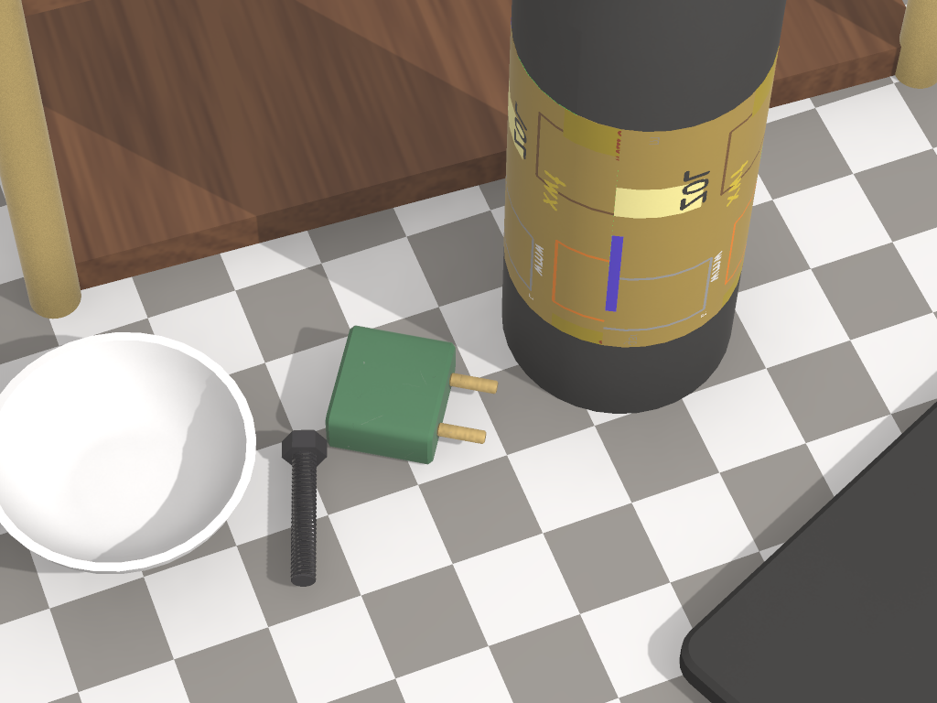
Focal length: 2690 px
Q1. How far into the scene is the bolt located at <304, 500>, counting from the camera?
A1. 0.839 m

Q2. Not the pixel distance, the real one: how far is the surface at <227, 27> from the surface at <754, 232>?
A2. 0.195 m

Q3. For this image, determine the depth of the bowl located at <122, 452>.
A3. 0.854 m

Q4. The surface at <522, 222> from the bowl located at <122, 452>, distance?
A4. 0.151 m

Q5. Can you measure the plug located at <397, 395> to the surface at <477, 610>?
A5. 0.073 m

